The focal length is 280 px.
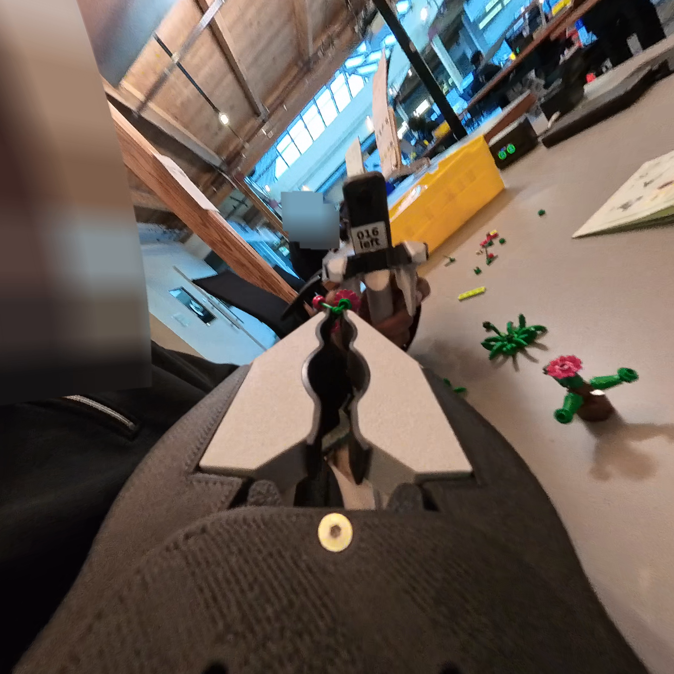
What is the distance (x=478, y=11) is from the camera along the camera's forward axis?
4836mm

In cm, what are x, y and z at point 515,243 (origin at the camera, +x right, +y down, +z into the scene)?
(22.1, -11.6, 35.1)

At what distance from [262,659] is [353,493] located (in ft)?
0.771

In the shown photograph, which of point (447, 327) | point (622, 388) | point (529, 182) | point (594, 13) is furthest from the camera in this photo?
point (594, 13)

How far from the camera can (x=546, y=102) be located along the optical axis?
23.24 inches

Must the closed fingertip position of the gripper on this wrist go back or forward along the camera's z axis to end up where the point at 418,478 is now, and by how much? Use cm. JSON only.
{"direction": "back", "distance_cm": 9.0}

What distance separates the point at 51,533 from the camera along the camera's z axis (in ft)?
0.530

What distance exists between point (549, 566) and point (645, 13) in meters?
2.835

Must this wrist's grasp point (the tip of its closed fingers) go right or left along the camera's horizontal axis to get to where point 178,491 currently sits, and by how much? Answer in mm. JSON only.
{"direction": "left", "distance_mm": 33}

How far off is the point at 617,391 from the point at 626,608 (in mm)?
98

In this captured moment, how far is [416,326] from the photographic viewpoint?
0.993ft

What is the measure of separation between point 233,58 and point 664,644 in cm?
530.7

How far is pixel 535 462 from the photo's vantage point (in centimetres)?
15.7

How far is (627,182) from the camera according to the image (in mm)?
275

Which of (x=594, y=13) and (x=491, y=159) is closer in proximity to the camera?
(x=491, y=159)

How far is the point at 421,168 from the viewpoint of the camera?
141.1cm

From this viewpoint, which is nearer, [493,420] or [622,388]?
[622,388]

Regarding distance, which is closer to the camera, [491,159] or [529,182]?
[529,182]

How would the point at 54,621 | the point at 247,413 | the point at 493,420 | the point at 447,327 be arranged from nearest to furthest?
the point at 54,621, the point at 247,413, the point at 493,420, the point at 447,327

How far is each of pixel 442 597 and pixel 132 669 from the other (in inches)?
1.70

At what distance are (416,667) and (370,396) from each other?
53 millimetres

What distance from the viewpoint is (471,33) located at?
4969 mm

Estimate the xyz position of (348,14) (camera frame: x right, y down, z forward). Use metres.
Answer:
(0.204, -5.589, 4.902)

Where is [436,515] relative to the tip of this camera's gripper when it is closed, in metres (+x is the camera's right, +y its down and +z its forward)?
(0.018, 0.047, -0.100)

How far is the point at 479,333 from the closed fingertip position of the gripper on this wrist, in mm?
184

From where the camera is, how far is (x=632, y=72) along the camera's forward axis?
0.487 m

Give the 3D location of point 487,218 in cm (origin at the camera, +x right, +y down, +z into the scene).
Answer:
(25.5, -20.1, 47.9)
